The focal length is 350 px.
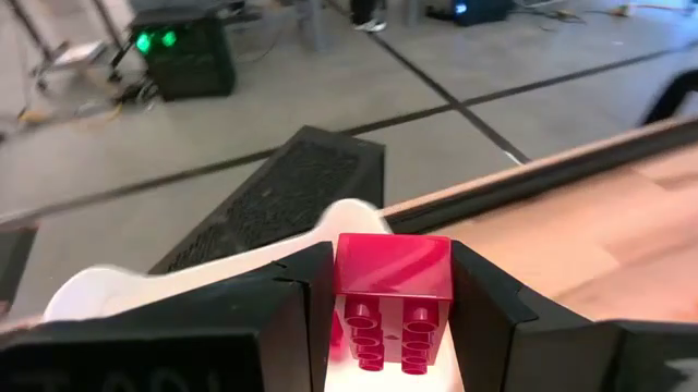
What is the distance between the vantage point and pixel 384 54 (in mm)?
2764

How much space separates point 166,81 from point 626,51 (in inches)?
128.30

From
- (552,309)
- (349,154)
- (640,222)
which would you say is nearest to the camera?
(552,309)

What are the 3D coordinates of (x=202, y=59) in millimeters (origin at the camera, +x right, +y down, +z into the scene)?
(-993, -928, 2319)

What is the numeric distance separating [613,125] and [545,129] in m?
0.36

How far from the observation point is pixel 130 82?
264.2 cm

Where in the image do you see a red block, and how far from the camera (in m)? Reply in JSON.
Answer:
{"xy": [392, 296], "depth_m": 0.085}

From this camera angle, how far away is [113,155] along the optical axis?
2.02 meters

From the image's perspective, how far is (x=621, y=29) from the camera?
2.78 m

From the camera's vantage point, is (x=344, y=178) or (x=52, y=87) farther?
(x=52, y=87)

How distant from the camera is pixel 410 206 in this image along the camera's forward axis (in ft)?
1.14

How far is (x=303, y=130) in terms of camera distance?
996 millimetres

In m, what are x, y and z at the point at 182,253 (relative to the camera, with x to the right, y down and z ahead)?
(-0.335, 0.106, 0.693)

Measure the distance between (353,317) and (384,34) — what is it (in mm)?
3315

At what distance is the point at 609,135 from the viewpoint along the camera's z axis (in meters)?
1.82

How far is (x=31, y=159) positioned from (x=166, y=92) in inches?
34.64

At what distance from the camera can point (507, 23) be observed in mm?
3040

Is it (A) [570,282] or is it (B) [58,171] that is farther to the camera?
(B) [58,171]
